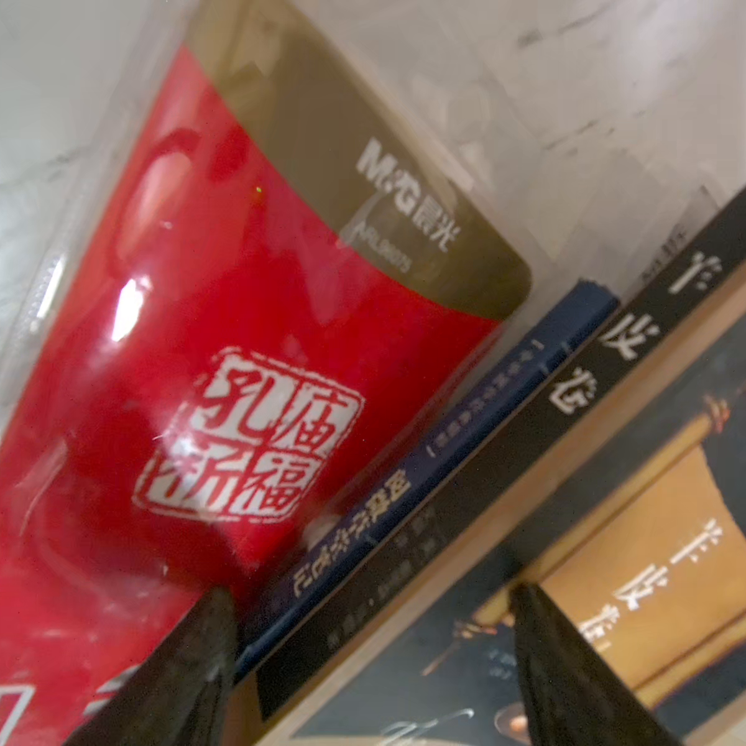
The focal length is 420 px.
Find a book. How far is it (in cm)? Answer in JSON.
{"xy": [335, 566], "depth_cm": 8.9}
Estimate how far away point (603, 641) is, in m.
0.094
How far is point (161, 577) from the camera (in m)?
0.088
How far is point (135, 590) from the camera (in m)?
0.087
